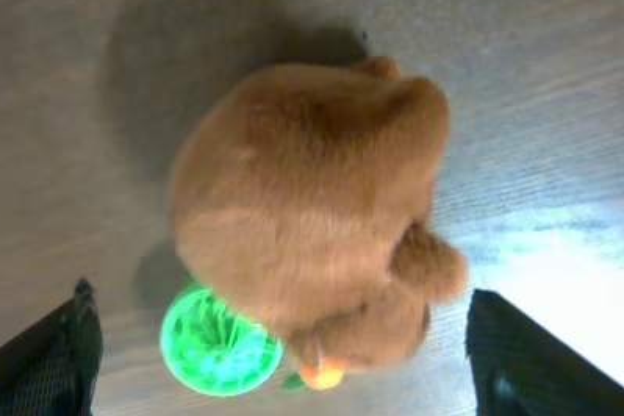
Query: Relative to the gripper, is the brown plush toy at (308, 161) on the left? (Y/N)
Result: N
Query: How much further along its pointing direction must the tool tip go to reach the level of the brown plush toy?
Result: 0.060 m
